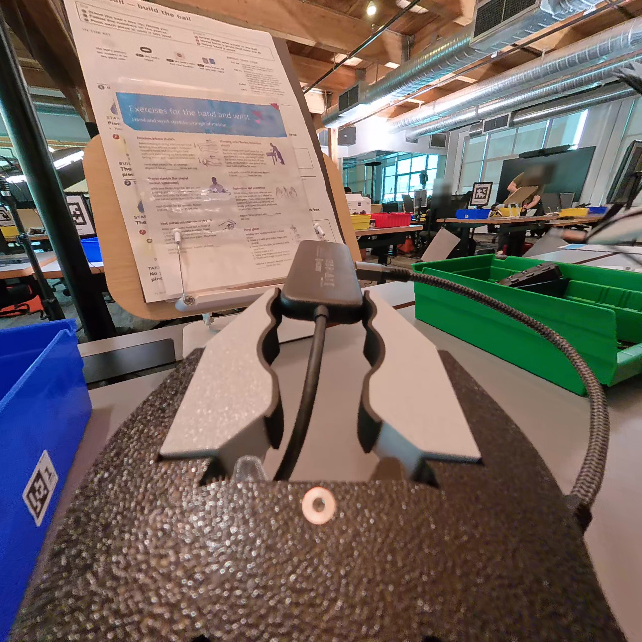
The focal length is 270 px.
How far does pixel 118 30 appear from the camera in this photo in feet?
1.163

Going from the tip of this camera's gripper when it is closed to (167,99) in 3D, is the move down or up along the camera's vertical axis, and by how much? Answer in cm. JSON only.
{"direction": "up", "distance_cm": 27.8}

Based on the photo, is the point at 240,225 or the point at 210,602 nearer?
the point at 210,602

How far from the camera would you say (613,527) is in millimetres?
175

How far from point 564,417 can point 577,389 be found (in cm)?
5.2

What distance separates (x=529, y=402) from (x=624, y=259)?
1.170m

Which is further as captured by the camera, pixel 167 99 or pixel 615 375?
pixel 167 99

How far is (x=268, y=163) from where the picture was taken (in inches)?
15.71

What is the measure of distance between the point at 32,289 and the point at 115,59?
1.955 metres

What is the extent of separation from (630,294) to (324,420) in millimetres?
462

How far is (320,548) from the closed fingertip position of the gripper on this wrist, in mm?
120

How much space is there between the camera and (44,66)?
3035 millimetres

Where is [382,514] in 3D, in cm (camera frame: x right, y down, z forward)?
(1.1, 3.5, 4.9)

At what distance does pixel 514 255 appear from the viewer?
373.6cm

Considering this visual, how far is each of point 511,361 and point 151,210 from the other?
49.5 cm

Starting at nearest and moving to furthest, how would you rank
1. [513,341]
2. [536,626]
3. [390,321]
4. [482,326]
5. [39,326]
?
[536,626], [390,321], [39,326], [513,341], [482,326]

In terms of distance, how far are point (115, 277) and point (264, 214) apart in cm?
19.9

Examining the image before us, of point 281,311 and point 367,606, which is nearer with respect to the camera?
point 367,606

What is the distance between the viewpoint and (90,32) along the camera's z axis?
33.8 cm

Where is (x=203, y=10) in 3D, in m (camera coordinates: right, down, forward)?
(-1.362, -3.602, 3.121)

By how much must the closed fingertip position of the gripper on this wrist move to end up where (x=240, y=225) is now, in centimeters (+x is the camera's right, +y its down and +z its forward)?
(-10.9, -11.6, 21.3)

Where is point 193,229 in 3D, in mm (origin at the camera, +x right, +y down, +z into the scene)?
(-162, -115, 341)

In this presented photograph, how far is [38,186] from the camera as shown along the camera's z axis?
20.88 inches

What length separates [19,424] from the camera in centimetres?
16.4

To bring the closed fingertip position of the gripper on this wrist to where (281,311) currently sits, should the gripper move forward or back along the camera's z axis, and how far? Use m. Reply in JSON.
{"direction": "back", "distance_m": 0.026}

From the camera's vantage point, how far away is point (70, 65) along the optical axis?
372.8 centimetres

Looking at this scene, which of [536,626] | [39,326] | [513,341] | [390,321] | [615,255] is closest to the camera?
[536,626]
